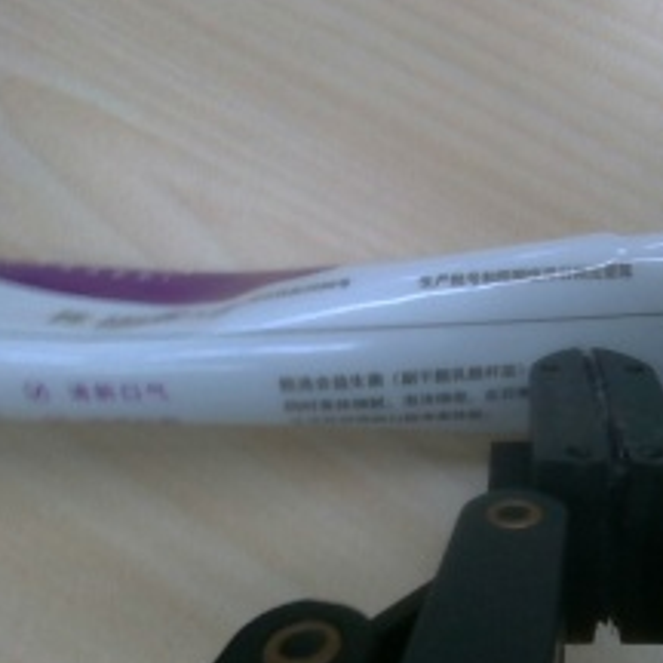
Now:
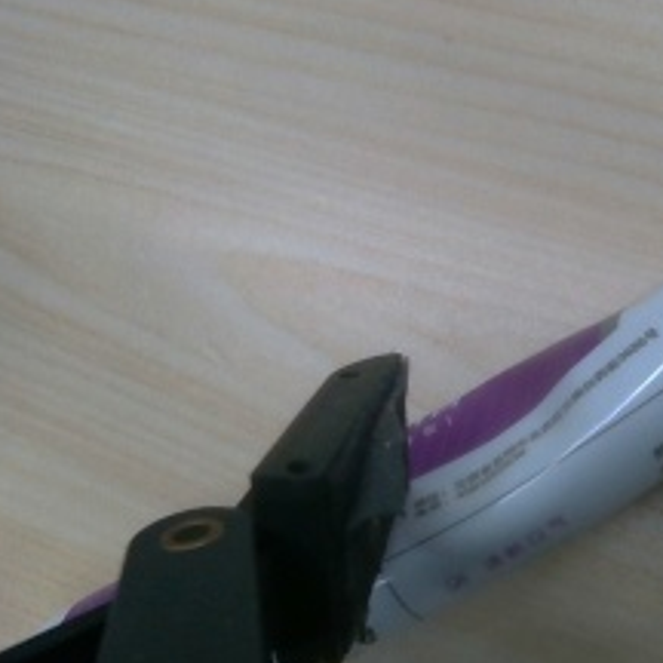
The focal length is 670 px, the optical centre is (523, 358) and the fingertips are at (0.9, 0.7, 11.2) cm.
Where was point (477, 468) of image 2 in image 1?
[135, 315]
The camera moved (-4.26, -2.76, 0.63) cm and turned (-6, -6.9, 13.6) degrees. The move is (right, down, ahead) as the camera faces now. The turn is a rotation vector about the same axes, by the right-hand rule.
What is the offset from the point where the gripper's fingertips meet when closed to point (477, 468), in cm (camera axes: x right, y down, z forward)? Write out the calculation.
Same point in image 1: (135, 315)
Lens distortion: small
Corrected for the turn = (135, 315) rotated by (6, 6.9, -13.6) degrees = (227, 328)
Shift in x = 227 - 477 = -250 px
Pixels from centre = 227 - 523 = -296 px
Depth = (focal length * move right - pixels from centre * move ahead) / shift = (670 * (-4.26) - (-296) * 0.63) / (-250) = (-2854.2 - (-186.48)) / (-250) = -2667.72 / (-250) = 10.7 cm
Right of the camera = (x - centre x) * depth / focal length = (477 - 523) * 10.7 / 670 = -0.7 cm
Down from the camera = (y - centre y) * depth / focal length = (468 - 358) * 10.7 / 670 = 1.8 cm
Offset = (right, down, depth) - fingertips = (-0.7, 1.8, 10.7) - (0.9, 0.7, 11.2) = (-1.6, 1.1, -0.5) cm
Between the fingers? yes
